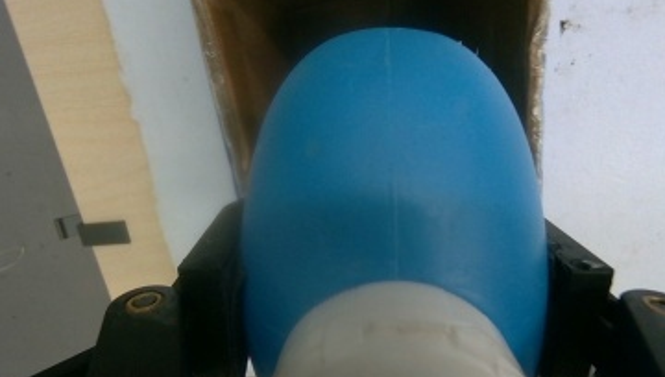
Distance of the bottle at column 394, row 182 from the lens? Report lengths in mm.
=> 69mm.
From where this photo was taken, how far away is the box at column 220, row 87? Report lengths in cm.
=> 12.7cm.
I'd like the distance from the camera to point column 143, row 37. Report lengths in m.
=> 0.286m.
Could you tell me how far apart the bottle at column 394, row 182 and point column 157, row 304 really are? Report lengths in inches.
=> 1.8in.
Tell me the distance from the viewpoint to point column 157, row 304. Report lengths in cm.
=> 6.7cm.
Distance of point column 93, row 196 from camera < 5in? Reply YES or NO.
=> NO.
